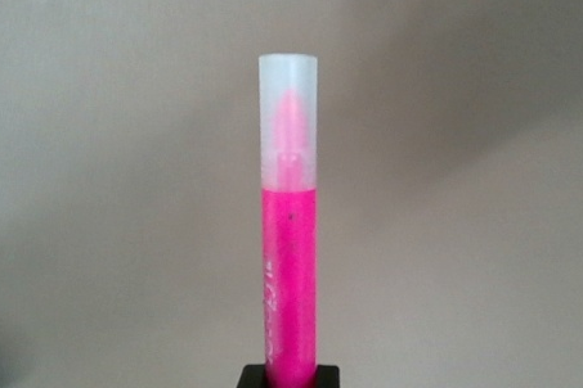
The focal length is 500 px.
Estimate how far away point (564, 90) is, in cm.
25.2
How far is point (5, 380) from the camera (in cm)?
36.3
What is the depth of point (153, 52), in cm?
23.6
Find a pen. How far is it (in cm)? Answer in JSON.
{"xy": [288, 278], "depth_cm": 13.2}
